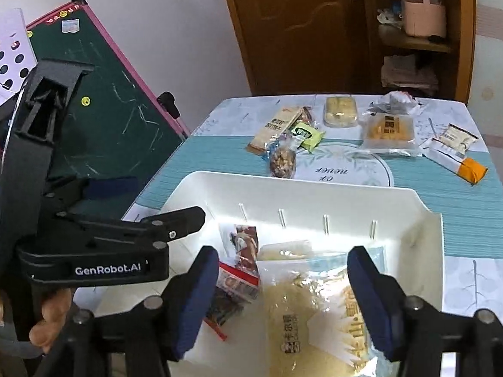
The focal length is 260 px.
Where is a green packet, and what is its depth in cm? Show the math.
Position in the image: (311, 137)
Edge pixels: (292, 126), (319, 143)
Apparent span = √((319 - 292)² + (143 - 126)²) = 32 px
Actual span ≈ 6.1 cm
Depth = focal length × actual span / apparent span = 260 × 6.1 / 32 = 49.6 cm
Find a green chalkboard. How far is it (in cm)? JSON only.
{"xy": [115, 127], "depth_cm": 65.6}
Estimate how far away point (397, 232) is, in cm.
29.1
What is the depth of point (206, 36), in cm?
129.3
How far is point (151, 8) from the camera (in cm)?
89.4
